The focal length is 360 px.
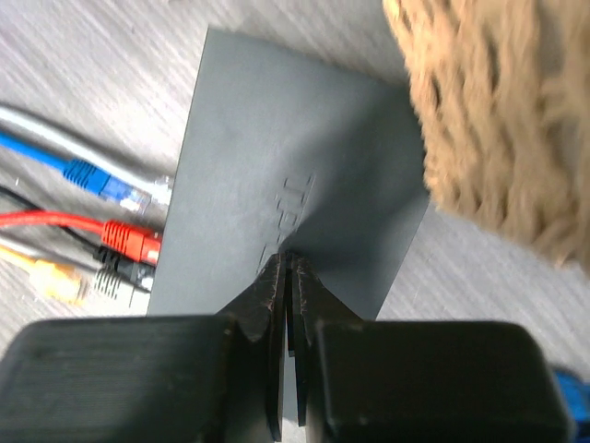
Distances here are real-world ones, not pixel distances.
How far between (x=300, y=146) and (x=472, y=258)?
9.6 cm

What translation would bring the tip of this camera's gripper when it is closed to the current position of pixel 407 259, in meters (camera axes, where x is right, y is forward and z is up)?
(0.055, 0.021, 0.000)

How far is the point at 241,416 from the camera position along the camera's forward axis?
4.7 cm

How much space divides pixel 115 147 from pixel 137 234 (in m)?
0.045

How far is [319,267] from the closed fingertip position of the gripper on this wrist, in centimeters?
1.2

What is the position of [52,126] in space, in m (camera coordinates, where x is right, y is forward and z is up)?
(-0.117, 0.172, 0.045)

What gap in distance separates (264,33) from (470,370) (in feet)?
0.505

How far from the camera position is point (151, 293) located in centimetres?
16.4

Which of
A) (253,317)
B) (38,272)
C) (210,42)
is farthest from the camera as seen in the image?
(38,272)

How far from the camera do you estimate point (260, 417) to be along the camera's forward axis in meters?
0.064

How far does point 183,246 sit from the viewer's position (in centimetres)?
15.5

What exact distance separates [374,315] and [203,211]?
0.276ft

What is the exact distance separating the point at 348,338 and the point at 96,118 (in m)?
0.181

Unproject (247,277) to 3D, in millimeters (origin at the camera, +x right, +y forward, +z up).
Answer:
(-21, 155, -24)

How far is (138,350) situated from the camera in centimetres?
3.2

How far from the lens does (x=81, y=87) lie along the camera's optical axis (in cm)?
16.8

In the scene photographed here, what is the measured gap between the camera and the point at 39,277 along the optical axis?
0.520 feet

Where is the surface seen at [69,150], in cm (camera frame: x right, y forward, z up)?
(-11.1, 17.6, 3.4)

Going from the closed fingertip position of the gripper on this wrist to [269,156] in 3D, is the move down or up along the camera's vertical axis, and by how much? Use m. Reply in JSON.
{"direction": "up", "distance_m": 0.043}

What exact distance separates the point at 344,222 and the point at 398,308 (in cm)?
6.4

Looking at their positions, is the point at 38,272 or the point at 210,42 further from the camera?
the point at 38,272

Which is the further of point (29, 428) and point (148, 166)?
point (148, 166)

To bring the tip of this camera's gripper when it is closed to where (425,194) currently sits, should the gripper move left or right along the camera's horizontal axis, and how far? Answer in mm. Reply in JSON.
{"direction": "right", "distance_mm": 51}

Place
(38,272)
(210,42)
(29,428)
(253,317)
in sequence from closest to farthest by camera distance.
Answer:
(29,428) < (253,317) < (210,42) < (38,272)

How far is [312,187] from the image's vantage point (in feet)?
0.461

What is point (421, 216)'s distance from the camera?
0.139 meters

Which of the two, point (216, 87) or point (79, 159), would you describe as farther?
point (79, 159)
